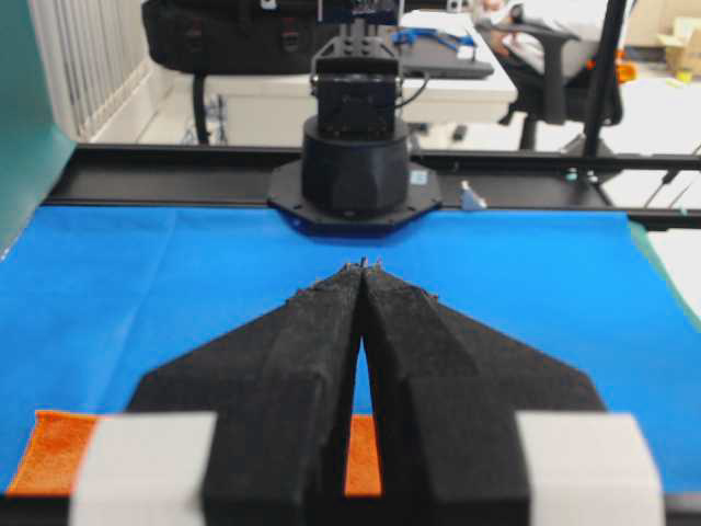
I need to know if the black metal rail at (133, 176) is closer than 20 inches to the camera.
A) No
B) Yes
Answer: A)
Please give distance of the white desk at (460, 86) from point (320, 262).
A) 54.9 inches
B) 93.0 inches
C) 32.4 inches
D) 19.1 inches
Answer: C)
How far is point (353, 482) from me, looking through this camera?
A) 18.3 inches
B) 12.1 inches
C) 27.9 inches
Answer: A)
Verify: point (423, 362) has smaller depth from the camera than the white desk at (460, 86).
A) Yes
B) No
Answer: A)
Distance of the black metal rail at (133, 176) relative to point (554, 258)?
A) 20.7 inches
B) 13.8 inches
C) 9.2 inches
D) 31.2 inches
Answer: A)
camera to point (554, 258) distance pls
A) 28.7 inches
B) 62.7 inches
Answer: A)
